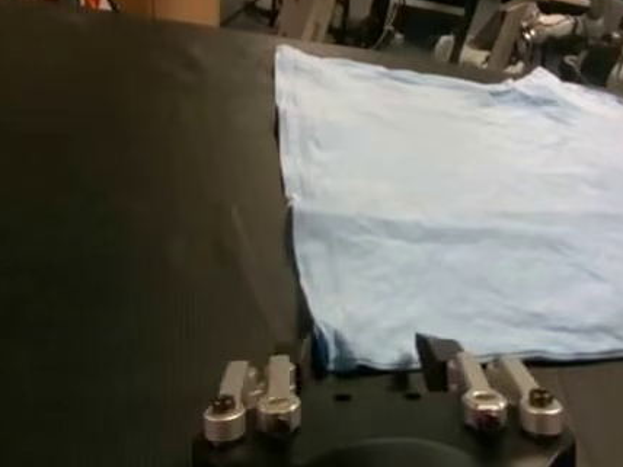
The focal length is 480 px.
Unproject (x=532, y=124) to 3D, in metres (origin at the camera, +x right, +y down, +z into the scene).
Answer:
(0.251, -0.124, 0.524)

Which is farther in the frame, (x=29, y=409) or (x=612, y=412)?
(x=612, y=412)

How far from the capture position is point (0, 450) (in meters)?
0.18

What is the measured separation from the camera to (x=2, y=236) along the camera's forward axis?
267mm

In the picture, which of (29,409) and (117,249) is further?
(117,249)

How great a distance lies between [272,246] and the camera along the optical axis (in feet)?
0.97

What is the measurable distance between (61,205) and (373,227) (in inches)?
7.50

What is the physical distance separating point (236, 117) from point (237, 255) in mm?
176

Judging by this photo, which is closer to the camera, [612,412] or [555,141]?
[612,412]

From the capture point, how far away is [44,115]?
36.9 cm

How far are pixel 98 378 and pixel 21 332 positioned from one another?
4.5 cm

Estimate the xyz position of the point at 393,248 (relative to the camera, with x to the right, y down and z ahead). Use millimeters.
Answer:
(54, 9, 306)

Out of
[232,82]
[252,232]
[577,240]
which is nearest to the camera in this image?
[252,232]

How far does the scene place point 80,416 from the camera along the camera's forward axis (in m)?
0.20

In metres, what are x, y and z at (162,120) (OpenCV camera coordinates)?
(-0.119, -0.091, 0.394)

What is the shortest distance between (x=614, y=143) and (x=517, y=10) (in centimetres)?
136.2

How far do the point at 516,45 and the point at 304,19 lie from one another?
1.10 metres

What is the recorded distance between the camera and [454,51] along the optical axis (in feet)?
7.87

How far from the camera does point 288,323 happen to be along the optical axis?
25.1 centimetres

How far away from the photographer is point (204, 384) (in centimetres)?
21.6

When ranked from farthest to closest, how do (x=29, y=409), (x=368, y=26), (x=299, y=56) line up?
(x=368, y=26) > (x=299, y=56) > (x=29, y=409)

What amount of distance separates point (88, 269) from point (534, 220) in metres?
0.31

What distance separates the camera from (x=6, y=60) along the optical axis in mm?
427
